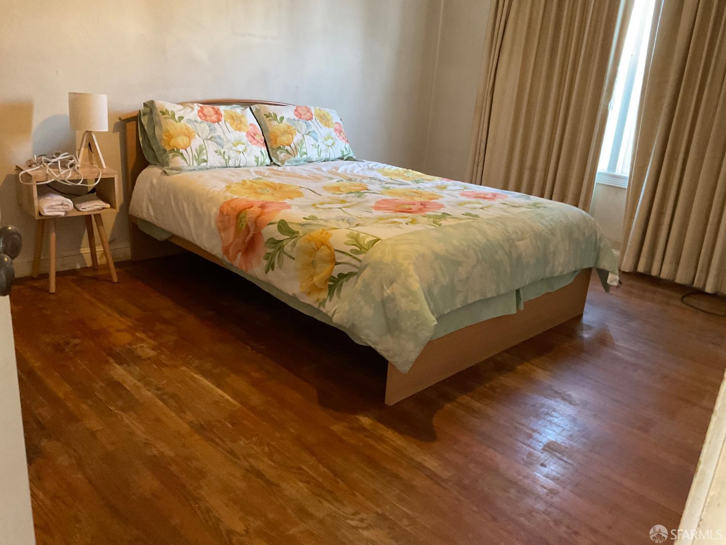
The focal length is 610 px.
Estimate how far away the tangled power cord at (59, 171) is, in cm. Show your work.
Edges: (18, 167), (101, 174)
Real size ~ 40.1 cm
Size in pixels = sqrt((101 - 18)**2 + (174 - 167)**2) = 83 px
Depth = focal length * real size / size in pixels = 610 * 40.1 / 83 = 294.7 cm
